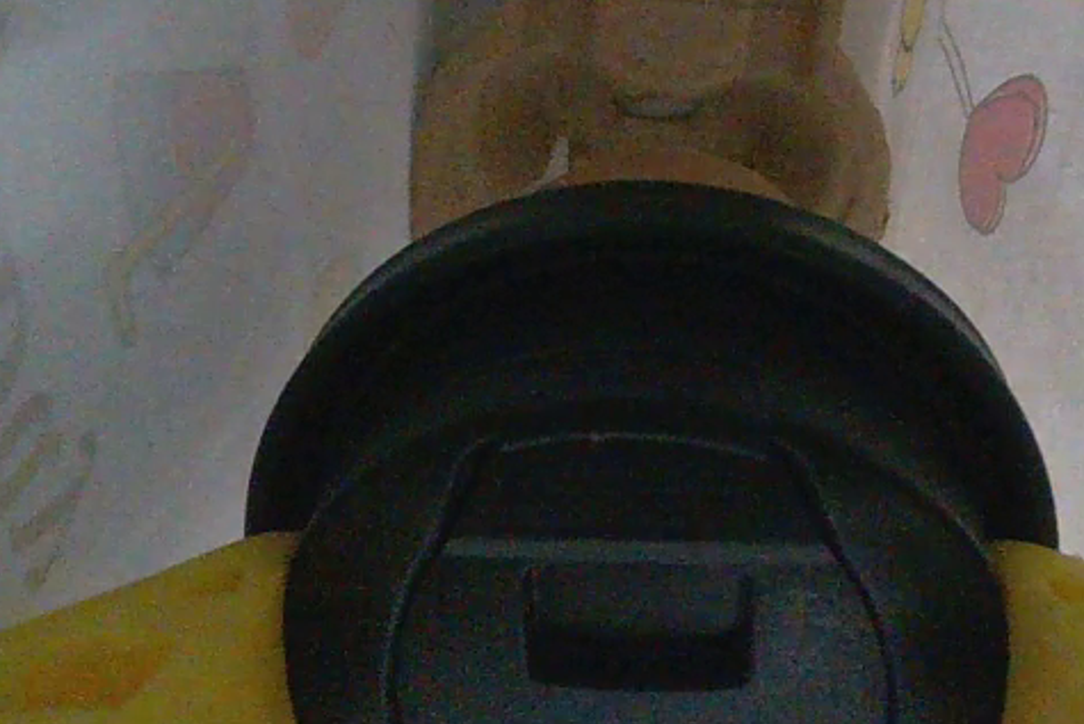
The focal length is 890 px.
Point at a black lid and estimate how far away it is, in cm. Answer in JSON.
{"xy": [649, 467], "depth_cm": 7.0}
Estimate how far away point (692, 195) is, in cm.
8.4
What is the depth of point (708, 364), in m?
0.074
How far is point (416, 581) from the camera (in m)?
0.074
